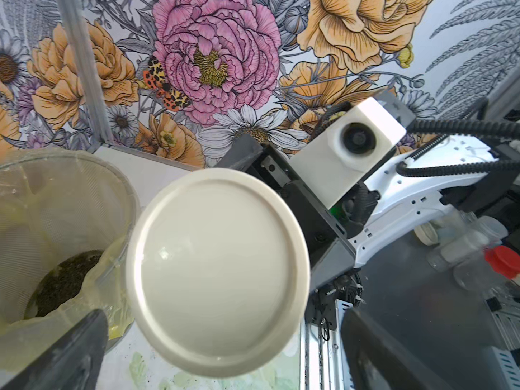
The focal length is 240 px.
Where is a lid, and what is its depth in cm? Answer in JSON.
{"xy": [217, 261], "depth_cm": 10.1}
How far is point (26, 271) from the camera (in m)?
0.465
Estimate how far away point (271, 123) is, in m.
0.712
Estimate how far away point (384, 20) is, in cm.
50.0
